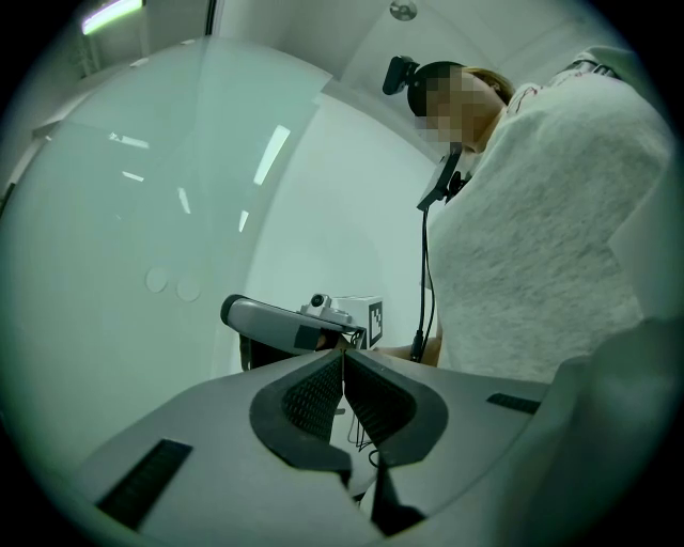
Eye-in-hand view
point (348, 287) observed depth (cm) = 61.5
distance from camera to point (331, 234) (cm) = 60.5
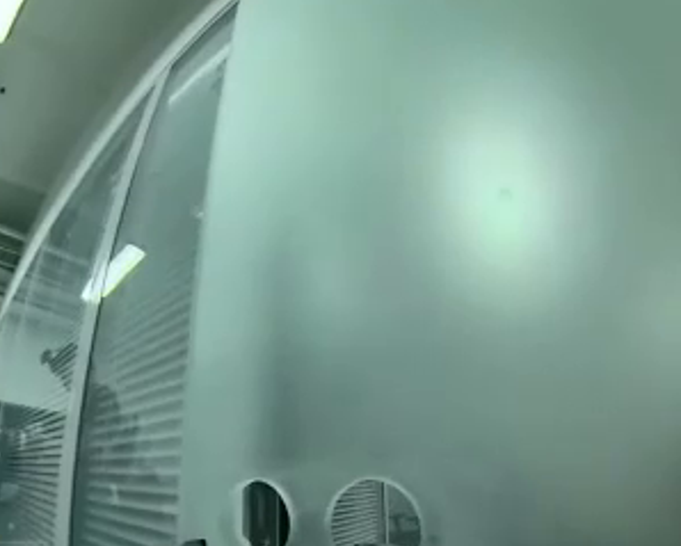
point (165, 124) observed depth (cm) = 80.5
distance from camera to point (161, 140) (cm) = 76.8
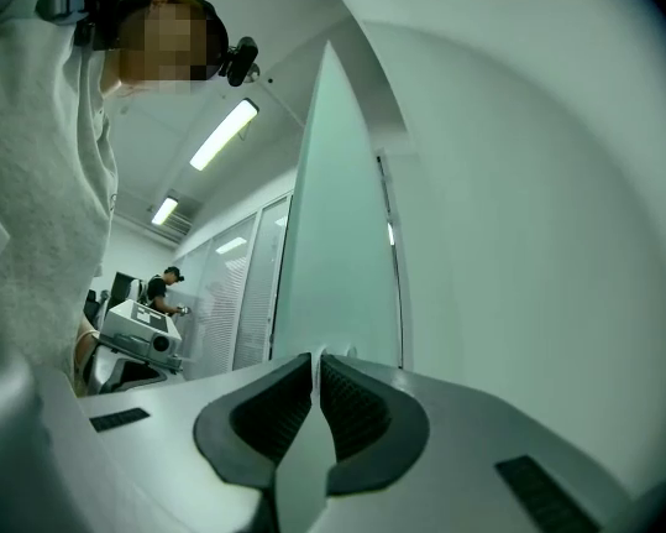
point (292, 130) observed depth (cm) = 215.4
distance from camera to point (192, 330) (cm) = 196.2
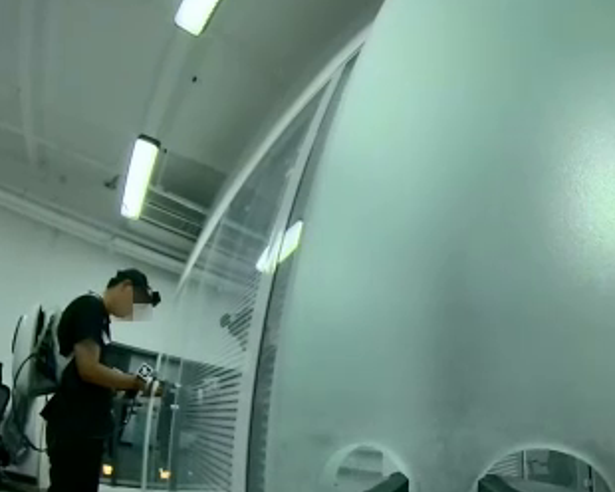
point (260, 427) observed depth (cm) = 51.2
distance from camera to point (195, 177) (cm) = 389.7
